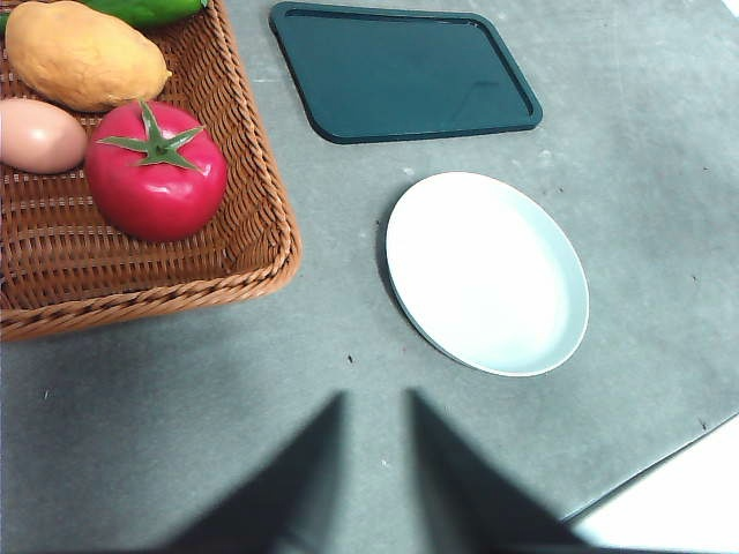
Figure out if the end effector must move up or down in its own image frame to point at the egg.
up

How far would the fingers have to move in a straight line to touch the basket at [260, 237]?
23.1 centimeters

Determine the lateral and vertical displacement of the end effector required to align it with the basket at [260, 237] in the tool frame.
7.6 centimeters left / 2.2 centimeters down

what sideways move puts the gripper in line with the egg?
20.0 centimeters left

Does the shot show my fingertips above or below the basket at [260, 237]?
below

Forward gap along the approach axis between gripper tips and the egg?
21.6 centimeters

